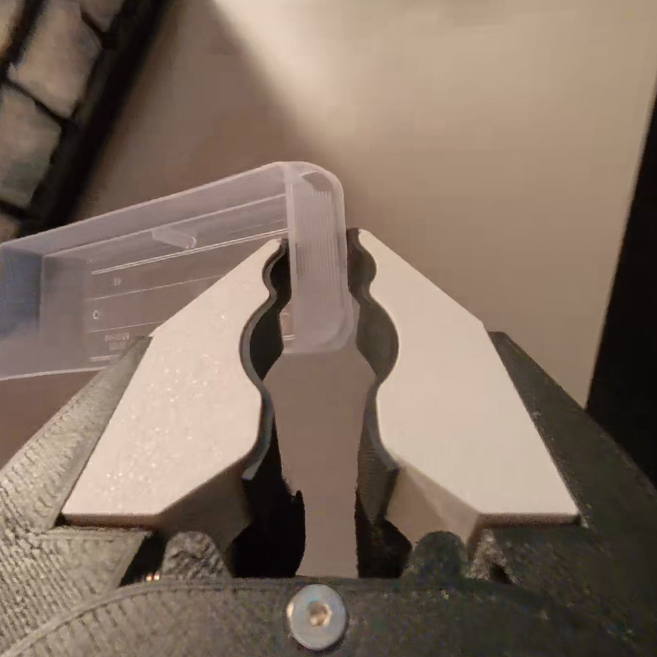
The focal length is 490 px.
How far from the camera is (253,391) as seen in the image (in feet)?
0.271

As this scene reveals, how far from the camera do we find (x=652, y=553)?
63 mm

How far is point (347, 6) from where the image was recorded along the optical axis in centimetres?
24.4

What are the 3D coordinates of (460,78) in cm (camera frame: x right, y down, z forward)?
(5.9, -11.3, 21.1)

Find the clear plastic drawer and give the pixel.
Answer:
[138,274]

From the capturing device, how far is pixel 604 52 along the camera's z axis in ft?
0.623

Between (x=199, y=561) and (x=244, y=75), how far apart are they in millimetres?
266

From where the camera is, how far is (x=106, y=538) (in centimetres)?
6.3

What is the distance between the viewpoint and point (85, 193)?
290 mm

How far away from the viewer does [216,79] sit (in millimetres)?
269

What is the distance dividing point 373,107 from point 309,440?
0.512ft

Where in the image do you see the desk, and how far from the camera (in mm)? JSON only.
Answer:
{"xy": [458, 24], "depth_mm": 217}

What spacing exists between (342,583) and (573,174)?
0.597 feet

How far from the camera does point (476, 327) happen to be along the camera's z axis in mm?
97

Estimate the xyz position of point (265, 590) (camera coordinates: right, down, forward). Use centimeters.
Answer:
(-0.7, 2.8, 5.5)
